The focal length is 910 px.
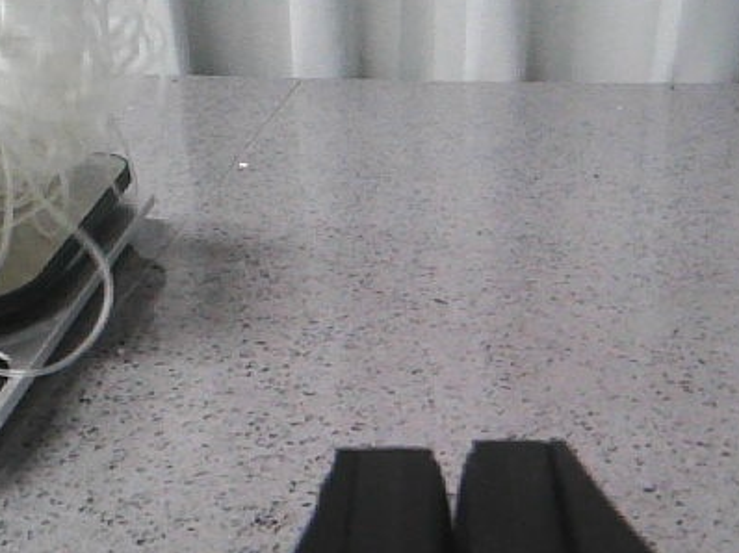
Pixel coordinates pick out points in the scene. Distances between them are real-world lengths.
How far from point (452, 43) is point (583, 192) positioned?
0.267m

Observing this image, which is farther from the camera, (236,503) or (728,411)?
(728,411)

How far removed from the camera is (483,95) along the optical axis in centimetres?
64.8

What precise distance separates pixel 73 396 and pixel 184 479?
6.4cm

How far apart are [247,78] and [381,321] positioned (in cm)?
40.0

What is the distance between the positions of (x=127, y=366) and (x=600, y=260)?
201 millimetres

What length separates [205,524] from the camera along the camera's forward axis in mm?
252

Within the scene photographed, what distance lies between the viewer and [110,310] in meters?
0.364

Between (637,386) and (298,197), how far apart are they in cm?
22.4

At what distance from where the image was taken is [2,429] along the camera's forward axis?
11.55 inches

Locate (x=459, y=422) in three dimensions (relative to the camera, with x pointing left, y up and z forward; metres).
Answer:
(-0.029, -0.046, 0.290)

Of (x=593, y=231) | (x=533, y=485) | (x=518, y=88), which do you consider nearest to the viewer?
(x=533, y=485)

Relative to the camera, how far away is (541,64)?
702 mm

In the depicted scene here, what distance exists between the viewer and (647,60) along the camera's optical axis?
2.245ft

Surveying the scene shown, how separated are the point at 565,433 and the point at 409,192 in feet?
0.719

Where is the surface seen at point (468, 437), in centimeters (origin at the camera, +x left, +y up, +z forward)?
(-3.1, -5.0, 28.2)

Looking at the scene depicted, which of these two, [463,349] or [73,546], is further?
[463,349]

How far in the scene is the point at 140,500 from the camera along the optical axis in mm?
262

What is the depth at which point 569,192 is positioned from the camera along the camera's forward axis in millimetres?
472

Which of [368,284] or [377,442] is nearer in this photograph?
[377,442]

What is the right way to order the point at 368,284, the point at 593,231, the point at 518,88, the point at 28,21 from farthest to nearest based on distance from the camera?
the point at 518,88
the point at 593,231
the point at 368,284
the point at 28,21

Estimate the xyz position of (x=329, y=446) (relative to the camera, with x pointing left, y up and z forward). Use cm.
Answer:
(1.2, -5.2, 28.1)

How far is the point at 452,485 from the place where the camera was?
10.17 inches
